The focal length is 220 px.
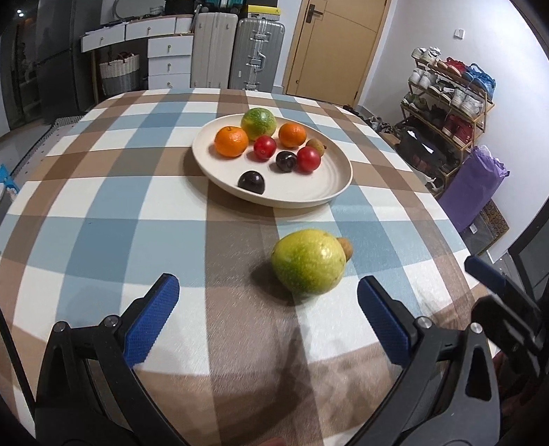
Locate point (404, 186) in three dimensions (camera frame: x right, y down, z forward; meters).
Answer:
(0.256, -0.069, 0.363)

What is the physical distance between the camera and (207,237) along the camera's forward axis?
201 millimetres

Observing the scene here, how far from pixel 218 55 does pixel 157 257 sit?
6.460 ft

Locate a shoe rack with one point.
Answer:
[448, 96]

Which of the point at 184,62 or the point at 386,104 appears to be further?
the point at 386,104

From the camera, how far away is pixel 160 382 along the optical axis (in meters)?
0.107

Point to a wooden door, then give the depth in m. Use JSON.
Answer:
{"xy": [330, 44], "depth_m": 1.917}

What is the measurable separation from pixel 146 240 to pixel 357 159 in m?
0.376

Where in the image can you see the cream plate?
(330, 190)

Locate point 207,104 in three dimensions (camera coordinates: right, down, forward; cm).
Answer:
(-15.3, -27.3, 42.6)

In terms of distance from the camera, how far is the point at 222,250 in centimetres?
19.6

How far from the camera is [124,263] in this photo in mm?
160

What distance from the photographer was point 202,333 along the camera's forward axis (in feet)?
0.467

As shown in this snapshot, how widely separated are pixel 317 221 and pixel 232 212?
3.85 inches

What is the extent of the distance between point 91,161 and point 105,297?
9.22 inches

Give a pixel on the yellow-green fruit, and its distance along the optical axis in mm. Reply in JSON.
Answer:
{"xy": [309, 262], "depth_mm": 149}

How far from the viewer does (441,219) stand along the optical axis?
0.326 metres

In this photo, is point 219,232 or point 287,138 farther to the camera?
point 287,138

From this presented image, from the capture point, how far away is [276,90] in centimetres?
234.6

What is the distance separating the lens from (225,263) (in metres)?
0.188

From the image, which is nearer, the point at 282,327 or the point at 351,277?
the point at 282,327

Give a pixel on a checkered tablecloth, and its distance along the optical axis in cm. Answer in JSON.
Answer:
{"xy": [100, 218], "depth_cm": 18.0}
